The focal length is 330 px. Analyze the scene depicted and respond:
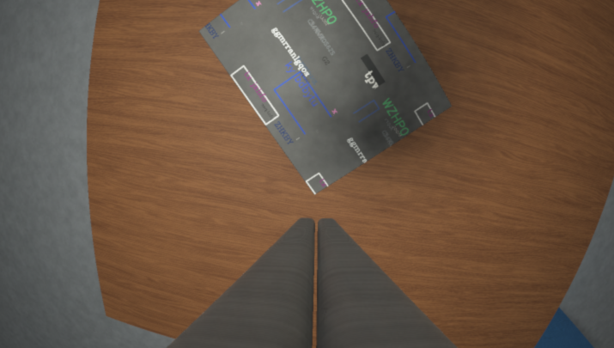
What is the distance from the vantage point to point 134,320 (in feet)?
1.986

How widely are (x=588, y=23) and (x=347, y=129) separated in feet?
1.707

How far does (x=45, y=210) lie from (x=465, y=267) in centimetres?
186.0

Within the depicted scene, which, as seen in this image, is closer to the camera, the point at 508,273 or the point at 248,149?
the point at 248,149

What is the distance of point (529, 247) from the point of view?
52.2 centimetres

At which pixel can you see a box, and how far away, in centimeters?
(326,69), 37.1 centimeters

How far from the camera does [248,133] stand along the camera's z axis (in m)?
0.483

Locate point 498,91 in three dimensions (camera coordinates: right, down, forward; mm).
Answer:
(304, -132, 448)

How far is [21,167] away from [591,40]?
2232mm

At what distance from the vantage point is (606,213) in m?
1.231

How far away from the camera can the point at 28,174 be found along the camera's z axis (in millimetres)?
1287

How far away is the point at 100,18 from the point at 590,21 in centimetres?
87.6

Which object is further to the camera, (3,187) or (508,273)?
(3,187)

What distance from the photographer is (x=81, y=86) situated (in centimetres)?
115.8

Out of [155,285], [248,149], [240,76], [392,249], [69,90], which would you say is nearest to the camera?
[240,76]

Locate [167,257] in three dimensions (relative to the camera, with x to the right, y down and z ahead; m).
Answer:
(-0.258, 0.153, 0.551)

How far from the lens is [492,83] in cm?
44.6

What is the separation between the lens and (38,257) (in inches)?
56.36
